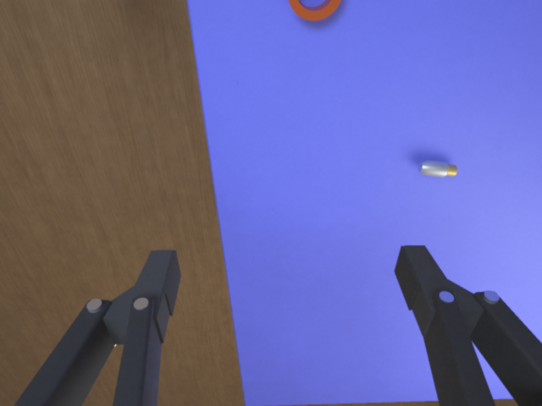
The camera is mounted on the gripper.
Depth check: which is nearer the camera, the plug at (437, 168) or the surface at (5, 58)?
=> plug at (437, 168)
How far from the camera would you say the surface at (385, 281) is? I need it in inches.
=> 22.4
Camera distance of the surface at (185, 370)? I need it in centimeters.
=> 206.8
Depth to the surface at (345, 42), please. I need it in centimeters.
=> 36.5
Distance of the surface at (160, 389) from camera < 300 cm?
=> Yes.
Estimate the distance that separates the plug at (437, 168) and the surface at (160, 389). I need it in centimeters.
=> 222.9
